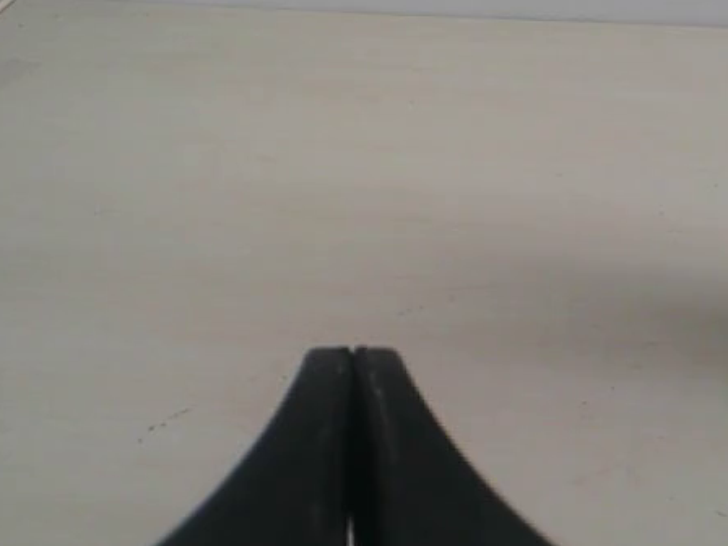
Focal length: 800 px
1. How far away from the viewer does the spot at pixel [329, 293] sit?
approximately 39.0 cm
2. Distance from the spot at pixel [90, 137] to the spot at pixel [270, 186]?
approximately 12.9 cm
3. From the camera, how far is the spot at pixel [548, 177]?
approximately 46.6 cm
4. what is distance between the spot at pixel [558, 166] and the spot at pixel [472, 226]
approximately 8.2 cm
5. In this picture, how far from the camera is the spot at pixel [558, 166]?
approximately 47.4 cm
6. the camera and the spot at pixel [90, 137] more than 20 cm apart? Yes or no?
yes
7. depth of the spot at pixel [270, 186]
approximately 45.6 cm
